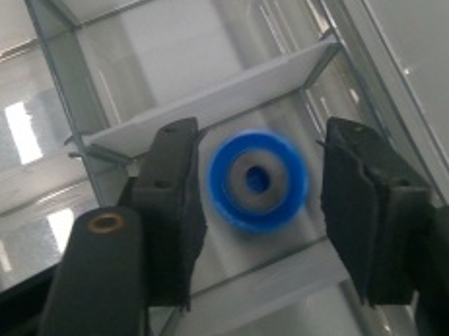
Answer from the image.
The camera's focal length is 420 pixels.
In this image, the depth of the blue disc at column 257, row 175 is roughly 9.7 centimeters.
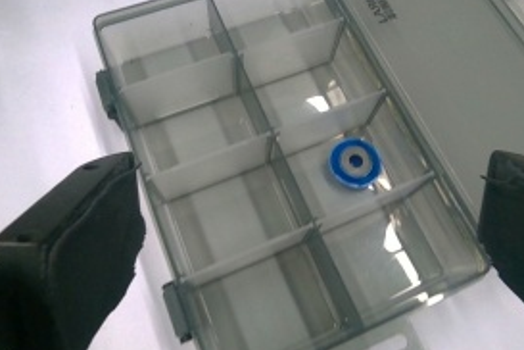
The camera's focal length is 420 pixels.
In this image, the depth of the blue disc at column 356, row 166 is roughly 23.6 centimeters.
